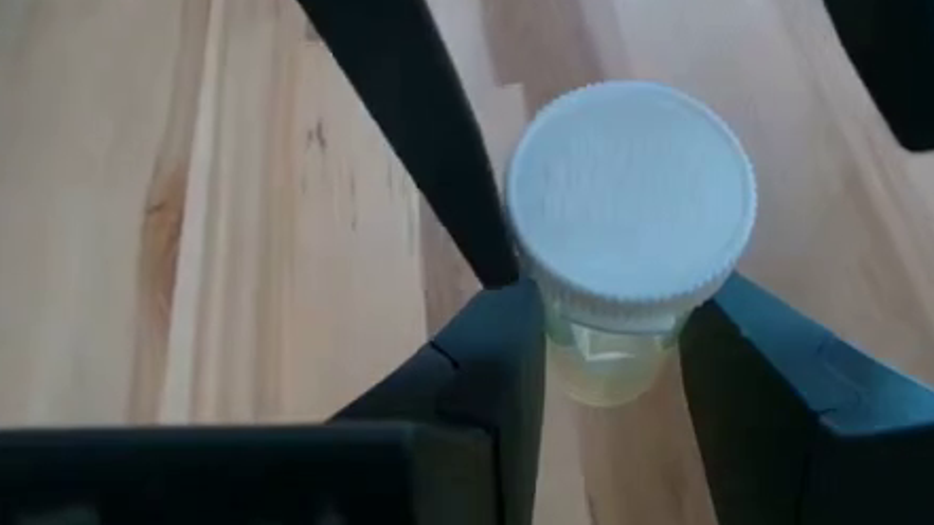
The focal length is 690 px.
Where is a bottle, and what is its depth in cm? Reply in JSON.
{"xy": [632, 187], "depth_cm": 7.1}
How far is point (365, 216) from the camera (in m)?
0.247
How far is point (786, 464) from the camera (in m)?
0.065
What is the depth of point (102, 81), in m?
0.286
